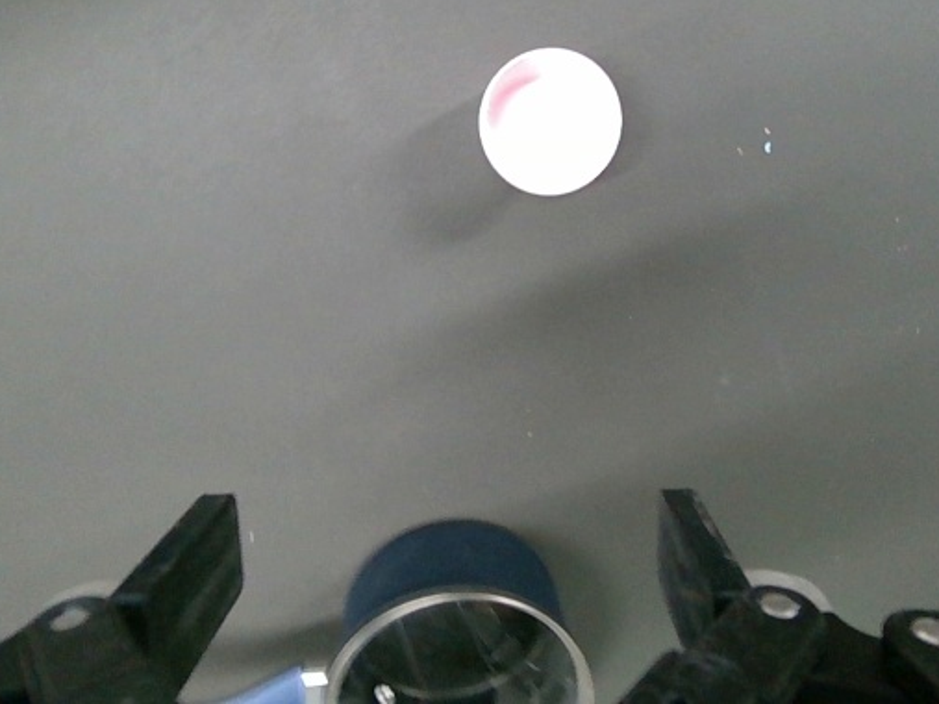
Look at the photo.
Operator question: how far should I jog the arm left/right and up/down to center on the cup at pixel [547, 121]? Report lengths in inches.
1.5in right, then 4.9in up

Would the gripper still be short of the cup at pixel [547, 121] after advancing 7in in the direction it points?
yep

